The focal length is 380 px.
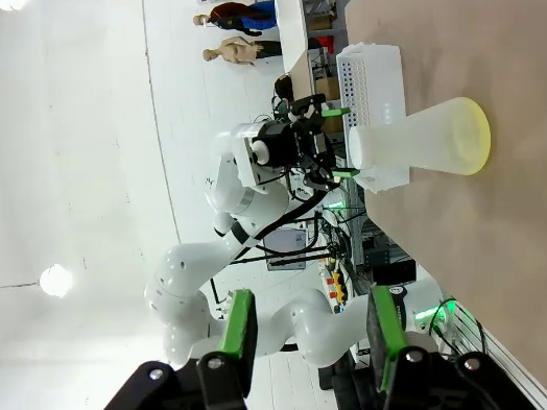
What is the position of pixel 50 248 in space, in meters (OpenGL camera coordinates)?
(-3.021, -0.574, -4.503)

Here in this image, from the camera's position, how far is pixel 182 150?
14.418 feet

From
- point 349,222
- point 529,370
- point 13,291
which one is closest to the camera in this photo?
point 529,370

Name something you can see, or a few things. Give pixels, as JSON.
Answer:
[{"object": "flask", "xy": [419, 143]}]

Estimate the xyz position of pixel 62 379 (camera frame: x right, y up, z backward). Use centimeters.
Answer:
(-244.9, -196.6, -355.2)

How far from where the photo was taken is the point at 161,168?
442.2 cm

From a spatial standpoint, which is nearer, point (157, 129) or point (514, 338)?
point (514, 338)

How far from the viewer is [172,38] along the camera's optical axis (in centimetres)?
404.5

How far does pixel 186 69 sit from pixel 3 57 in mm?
2592

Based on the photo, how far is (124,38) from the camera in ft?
13.09

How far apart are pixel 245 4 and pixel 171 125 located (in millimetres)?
1661

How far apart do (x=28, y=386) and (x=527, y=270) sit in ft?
15.73

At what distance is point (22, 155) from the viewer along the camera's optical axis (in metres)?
4.17

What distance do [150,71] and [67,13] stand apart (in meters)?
1.45

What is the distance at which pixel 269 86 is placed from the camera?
4293 mm

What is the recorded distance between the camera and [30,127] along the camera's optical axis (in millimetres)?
4109

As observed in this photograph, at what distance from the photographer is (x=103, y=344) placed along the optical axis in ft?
13.39

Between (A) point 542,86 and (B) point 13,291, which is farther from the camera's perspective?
(B) point 13,291
